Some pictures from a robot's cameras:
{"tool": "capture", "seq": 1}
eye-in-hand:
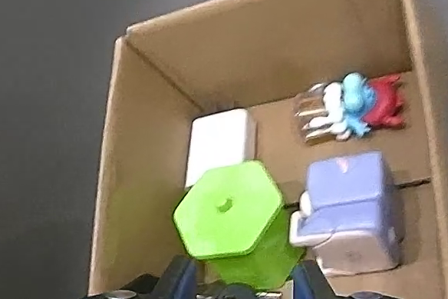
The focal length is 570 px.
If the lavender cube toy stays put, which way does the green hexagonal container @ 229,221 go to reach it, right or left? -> right
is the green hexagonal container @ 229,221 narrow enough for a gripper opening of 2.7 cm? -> No.
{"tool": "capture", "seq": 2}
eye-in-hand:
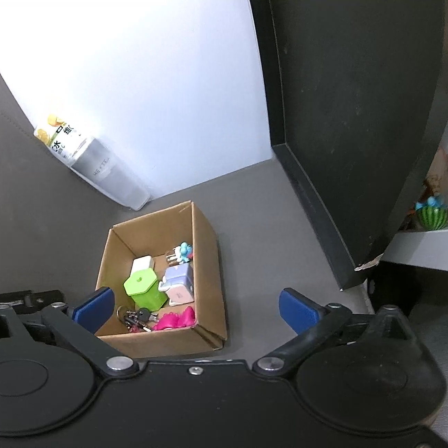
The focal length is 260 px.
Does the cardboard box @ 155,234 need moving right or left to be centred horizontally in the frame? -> right
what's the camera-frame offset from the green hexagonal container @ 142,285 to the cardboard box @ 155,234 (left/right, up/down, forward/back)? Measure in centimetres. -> right 1.4, up 7.8, forward 5.0
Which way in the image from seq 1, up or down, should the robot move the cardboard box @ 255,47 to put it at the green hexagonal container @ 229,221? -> down
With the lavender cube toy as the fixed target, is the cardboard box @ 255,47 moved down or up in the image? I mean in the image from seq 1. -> down
